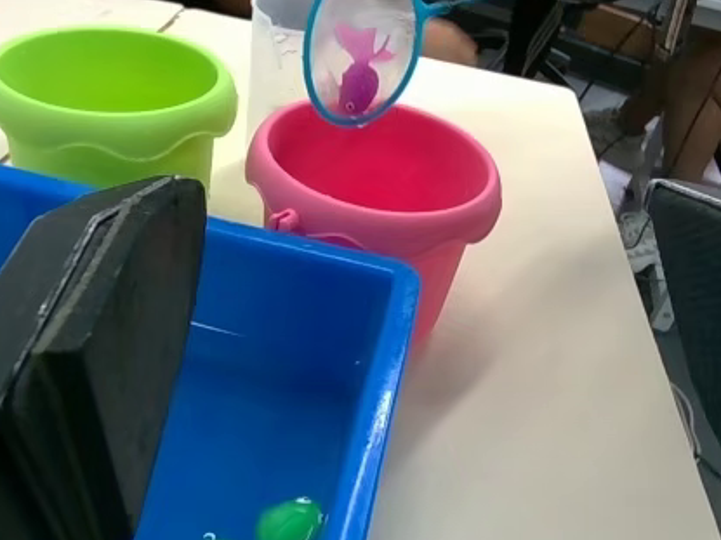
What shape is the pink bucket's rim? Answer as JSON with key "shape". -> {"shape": "round"}
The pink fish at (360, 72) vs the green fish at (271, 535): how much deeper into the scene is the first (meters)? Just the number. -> 0.068
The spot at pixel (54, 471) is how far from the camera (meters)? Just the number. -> 0.062
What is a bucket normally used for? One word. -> Carrying
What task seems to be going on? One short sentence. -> A toy fish is being moved into a pink bucket with a net.
